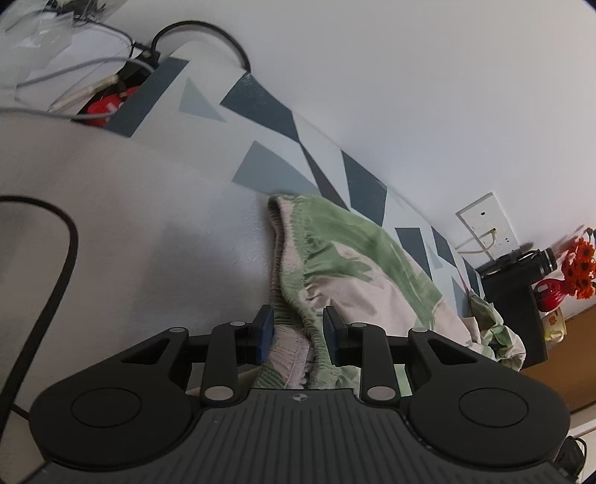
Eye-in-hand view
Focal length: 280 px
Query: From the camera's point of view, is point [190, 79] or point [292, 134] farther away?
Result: point [292, 134]
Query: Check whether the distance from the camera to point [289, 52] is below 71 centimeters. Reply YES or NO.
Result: YES
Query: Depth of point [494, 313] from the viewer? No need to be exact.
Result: approx. 43 centimeters
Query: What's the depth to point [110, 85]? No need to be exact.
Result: approx. 18 centimeters
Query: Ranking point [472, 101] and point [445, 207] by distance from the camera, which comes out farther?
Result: point [445, 207]
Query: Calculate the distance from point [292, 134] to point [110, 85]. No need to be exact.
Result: approx. 22 centimeters
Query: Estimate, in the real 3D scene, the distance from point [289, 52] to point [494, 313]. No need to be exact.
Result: approx. 56 centimeters
